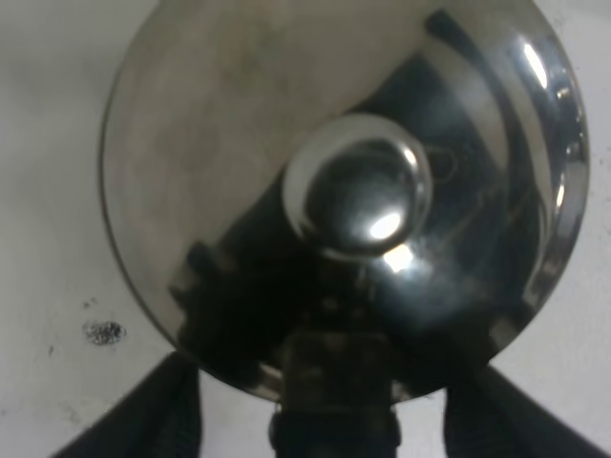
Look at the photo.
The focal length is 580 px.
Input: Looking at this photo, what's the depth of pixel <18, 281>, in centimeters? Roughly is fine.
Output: 19 centimeters.
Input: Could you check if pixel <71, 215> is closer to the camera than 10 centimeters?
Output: No.
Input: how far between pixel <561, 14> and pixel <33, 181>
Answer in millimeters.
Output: 174 millimeters.
